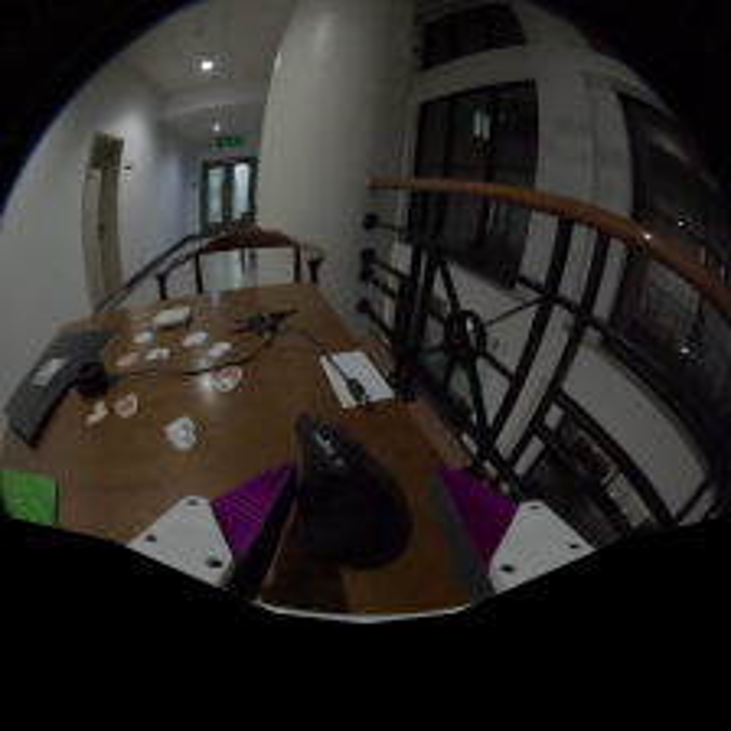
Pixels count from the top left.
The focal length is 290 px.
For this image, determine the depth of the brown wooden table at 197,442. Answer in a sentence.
The camera sees the brown wooden table at 197,442 at a depth of 8.9 inches.
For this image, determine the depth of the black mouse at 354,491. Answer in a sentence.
The camera sees the black mouse at 354,491 at a depth of 6.0 inches.
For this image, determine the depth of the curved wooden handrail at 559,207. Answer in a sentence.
The camera sees the curved wooden handrail at 559,207 at a depth of 15.6 inches.
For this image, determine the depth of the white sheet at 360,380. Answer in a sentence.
The camera sees the white sheet at 360,380 at a depth of 13.2 inches.
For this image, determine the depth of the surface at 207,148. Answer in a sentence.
The camera sees the surface at 207,148 at a depth of 163.9 inches.
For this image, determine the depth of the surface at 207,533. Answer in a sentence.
The camera sees the surface at 207,533 at a depth of 2.9 inches.
